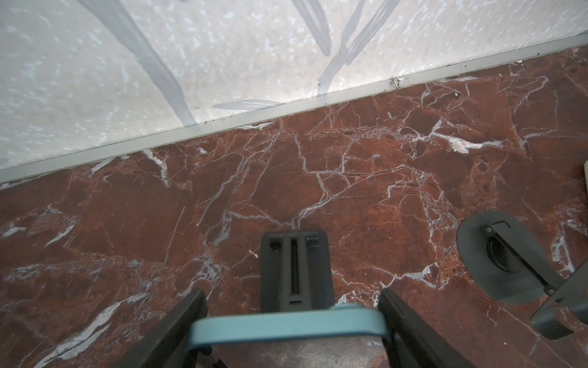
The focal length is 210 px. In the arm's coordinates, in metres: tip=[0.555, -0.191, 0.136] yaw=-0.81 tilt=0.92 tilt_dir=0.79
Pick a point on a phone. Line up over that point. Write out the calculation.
Phone: at (286, 328)
Spot straight below the gripper: (291, 302)
Error right in the image ≈ 0.000 m
Error up in the image ≈ -0.006 m
Image right, in the arm's axes = (cos(yaw), sin(yaw)) = (cos(-0.81), sin(-0.81)) = (0.689, -0.724)
Image up, in the arm's axes = (-sin(yaw), cos(yaw)) = (0.724, 0.689)
Move = error right × image right + error up × image up = 0.000 × (0.689, -0.724) + (-0.006) × (0.724, 0.689) = (-0.004, -0.004) m
Target = tip + move = (0.555, -0.191) + (-0.004, -0.004) = (0.551, -0.195) m
Distance to move = √((-0.004)² + (-0.004)²) = 0.006 m
Lined up already (within 0.02 m)? 0.006 < 0.02, so yes
